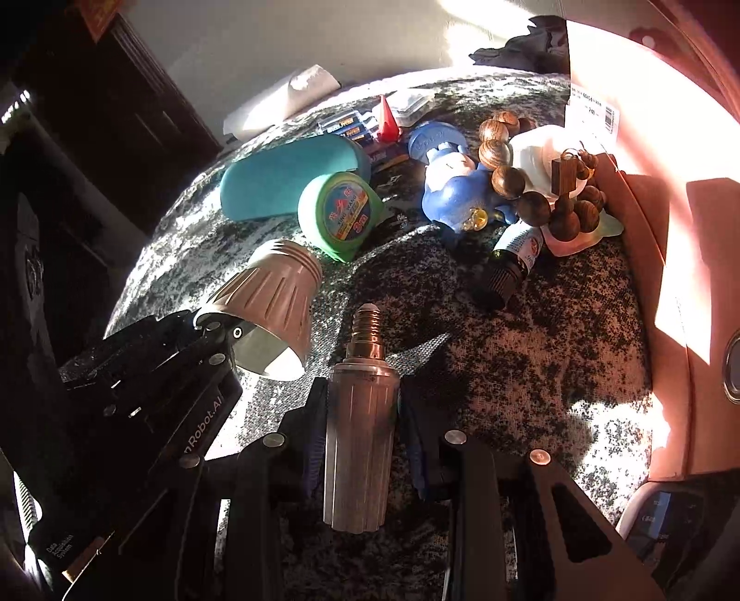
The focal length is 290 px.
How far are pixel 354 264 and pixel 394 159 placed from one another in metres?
0.130

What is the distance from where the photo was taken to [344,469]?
9.7 centimetres

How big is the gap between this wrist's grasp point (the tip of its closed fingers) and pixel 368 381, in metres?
0.029

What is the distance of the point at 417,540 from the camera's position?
0.098 metres

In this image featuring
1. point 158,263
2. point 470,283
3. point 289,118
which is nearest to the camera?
point 470,283

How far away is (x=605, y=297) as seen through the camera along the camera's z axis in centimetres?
11.8

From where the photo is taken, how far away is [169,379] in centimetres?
9.2

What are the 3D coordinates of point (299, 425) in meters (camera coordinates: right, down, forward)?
(-0.021, 0.036, 0.085)

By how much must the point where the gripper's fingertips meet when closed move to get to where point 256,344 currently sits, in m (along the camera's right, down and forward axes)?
(-0.054, -0.021, 0.004)

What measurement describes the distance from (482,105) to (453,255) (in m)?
0.236

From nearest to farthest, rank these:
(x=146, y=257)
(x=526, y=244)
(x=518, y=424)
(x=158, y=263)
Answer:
(x=518, y=424) → (x=526, y=244) → (x=158, y=263) → (x=146, y=257)

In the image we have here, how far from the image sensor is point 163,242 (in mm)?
348

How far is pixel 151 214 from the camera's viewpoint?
1231 millimetres

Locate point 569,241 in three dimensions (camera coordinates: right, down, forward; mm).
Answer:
(116, -40, 125)

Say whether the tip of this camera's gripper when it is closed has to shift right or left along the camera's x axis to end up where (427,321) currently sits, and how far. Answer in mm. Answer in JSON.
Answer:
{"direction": "right", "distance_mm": 34}

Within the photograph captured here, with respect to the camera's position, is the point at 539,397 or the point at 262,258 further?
the point at 262,258

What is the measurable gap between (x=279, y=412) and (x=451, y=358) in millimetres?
102

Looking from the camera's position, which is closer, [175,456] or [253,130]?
[175,456]

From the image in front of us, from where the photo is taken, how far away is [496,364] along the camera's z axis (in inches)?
5.03

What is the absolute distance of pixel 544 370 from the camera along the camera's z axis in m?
0.117

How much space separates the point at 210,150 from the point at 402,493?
3.335ft

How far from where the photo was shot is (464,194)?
0.468 ft

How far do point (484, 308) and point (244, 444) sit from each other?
0.163 m

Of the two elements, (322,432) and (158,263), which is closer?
(322,432)

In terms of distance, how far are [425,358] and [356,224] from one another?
0.099 meters

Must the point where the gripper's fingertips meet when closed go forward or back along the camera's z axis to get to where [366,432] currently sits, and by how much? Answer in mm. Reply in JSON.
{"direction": "back", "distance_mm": 30}

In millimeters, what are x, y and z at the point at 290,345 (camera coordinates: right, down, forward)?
(-32, 14, 122)
